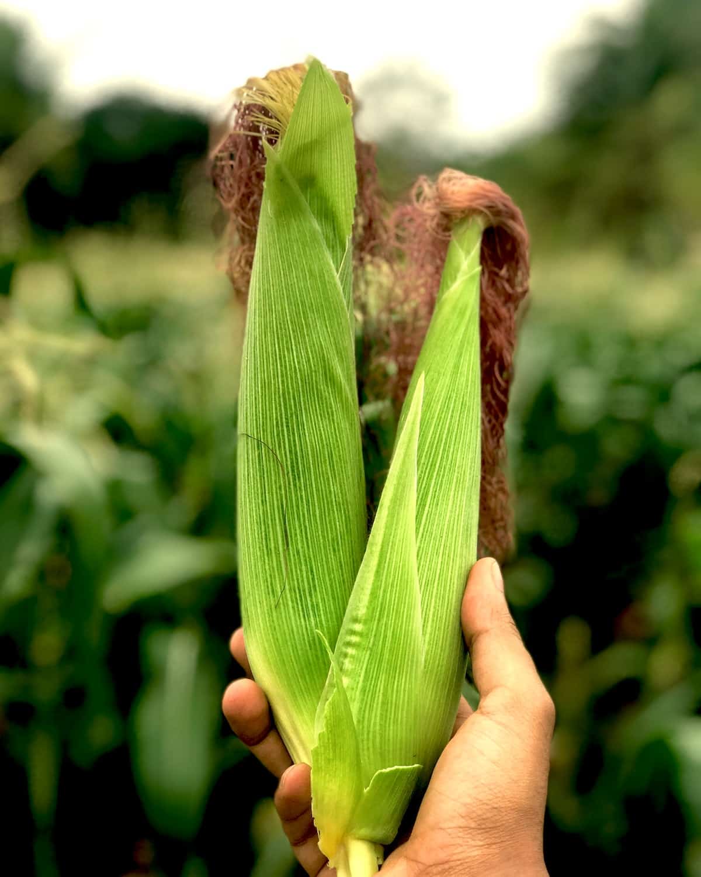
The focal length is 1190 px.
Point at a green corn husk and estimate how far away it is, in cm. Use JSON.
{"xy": [301, 415], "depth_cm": 42.9}
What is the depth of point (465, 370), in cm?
44.1
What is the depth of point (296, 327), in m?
0.427
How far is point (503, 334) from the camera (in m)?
0.487
